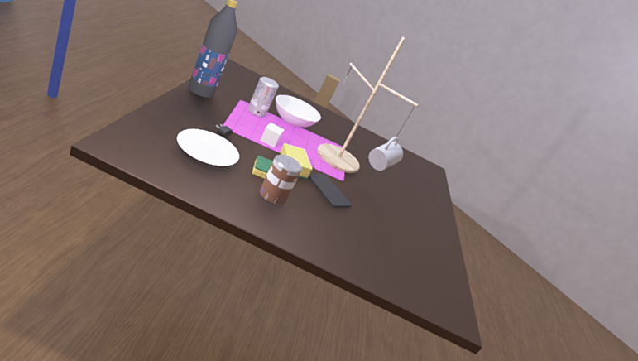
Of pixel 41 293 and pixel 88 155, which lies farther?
pixel 41 293

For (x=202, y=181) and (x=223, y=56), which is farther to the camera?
(x=223, y=56)

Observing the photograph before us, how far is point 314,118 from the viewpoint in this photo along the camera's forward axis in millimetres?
1708

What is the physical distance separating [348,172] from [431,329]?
60.6cm

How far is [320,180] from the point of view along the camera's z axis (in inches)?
54.77

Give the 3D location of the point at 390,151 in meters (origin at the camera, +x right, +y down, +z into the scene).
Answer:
(0.223, -0.091, 1.453)

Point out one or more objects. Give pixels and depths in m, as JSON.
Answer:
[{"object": "phone", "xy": [329, 190], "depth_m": 1.360}, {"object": "can", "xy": [280, 179], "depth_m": 1.147}, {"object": "mug", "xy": [386, 155], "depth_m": 1.432}, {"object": "bowl", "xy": [297, 110], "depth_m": 1.742}]

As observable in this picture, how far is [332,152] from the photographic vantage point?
1580 mm

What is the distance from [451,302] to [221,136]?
0.777m

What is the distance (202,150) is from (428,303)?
694 millimetres

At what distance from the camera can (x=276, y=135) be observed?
4.699 ft

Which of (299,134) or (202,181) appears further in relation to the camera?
(299,134)

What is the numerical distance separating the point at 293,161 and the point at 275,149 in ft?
0.914

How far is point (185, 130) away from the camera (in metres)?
1.252

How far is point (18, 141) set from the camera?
83.61 inches

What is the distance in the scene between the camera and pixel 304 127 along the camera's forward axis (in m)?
1.697

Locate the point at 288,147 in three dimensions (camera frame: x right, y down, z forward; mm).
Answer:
(-92, -98, 1400)

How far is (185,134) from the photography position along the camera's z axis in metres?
1.243
